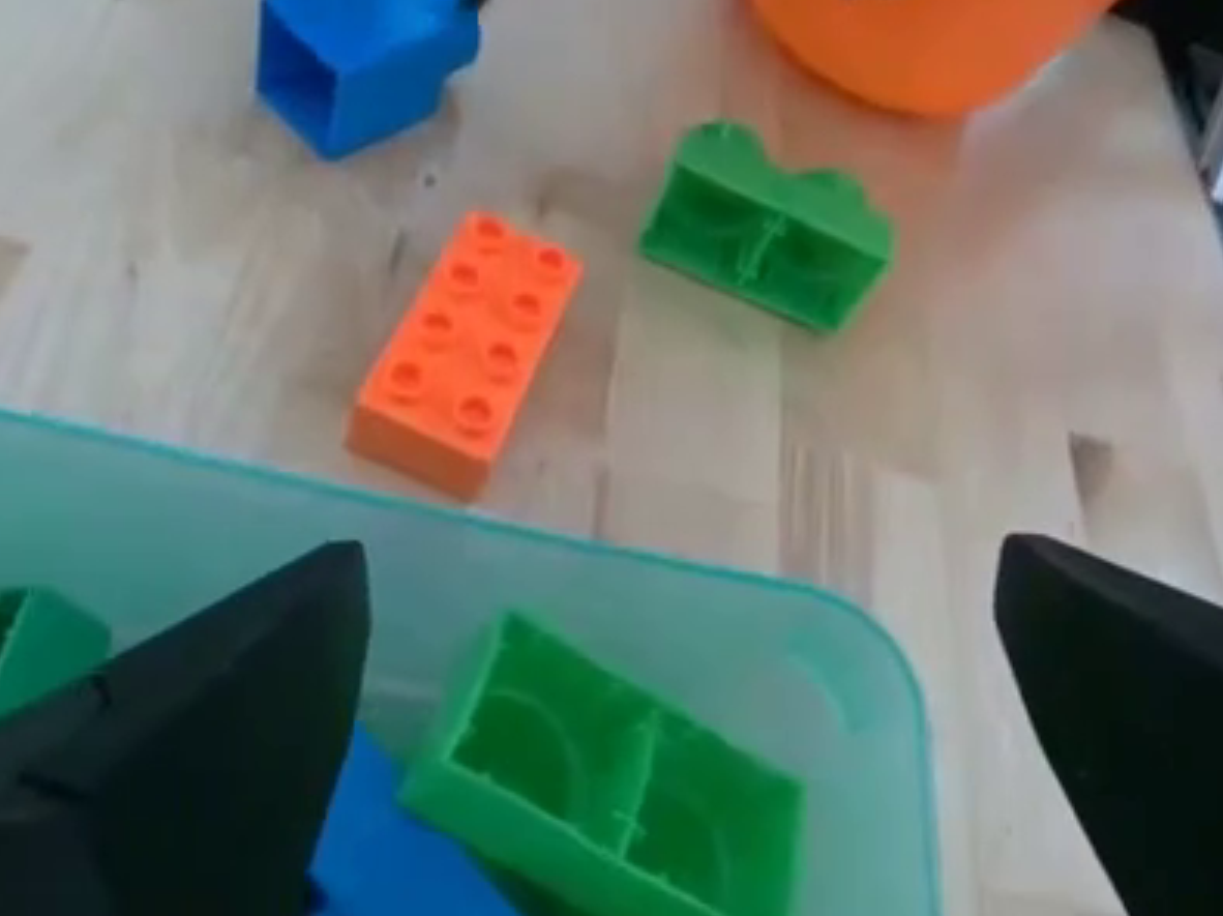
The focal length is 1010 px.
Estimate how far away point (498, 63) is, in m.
0.31
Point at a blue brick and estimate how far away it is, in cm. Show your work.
Pixel: (367, 32)
Edge pixels: (258, 92), (473, 11)
Size in pixels = sqrt((473 - 258)^2 + (92 - 11)^2) = 230 px
Physical size ≈ 6.1 cm
Distance = focal length * physical size / size in pixels = 1010 * 6.1 / 230 = 26.8 cm
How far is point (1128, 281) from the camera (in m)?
0.35
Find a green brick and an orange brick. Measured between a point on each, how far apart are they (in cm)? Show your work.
Green brick: at (768, 231), depth ≈ 26.6 cm
Orange brick: at (442, 389), depth ≈ 21.7 cm
Gap across the image ≈ 9.0 cm
Depth gap = 26.6 - 21.7 = 4.9 cm
Straight-line distance = sqrt(gap across the image^2 + depth gap^2) = sqrt(9.0^2 + 4.9^2) = 10.2 cm
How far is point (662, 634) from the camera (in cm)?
17.5
